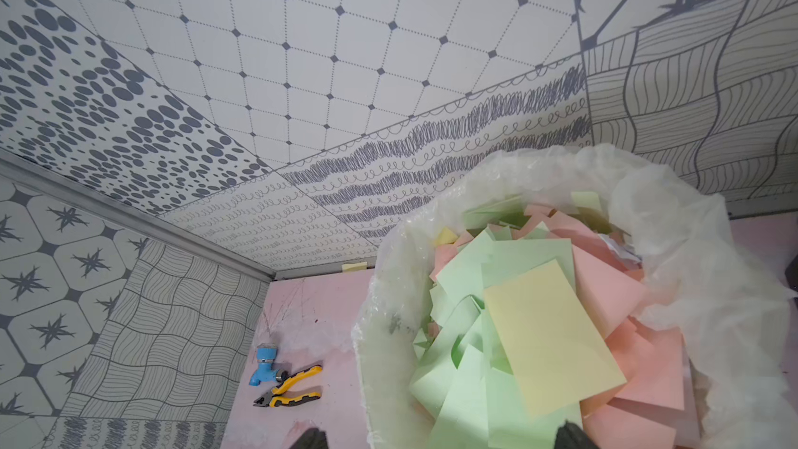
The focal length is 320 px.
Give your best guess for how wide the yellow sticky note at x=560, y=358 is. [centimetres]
5.1 centimetres

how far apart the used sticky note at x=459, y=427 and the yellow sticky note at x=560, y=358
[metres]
0.079 metres

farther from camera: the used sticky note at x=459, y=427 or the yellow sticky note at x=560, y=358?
The used sticky note

